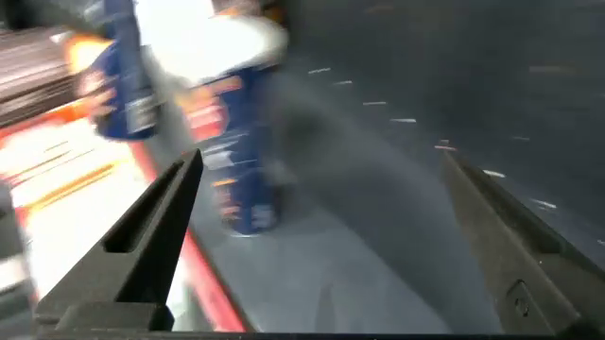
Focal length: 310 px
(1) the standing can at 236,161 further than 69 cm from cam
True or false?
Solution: false
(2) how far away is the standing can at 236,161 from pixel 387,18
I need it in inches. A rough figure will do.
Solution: 10 in
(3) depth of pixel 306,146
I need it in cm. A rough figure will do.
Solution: 47 cm
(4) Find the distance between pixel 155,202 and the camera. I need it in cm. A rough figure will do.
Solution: 10 cm
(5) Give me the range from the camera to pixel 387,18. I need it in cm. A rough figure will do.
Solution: 38 cm
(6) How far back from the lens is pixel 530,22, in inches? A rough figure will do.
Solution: 11 in
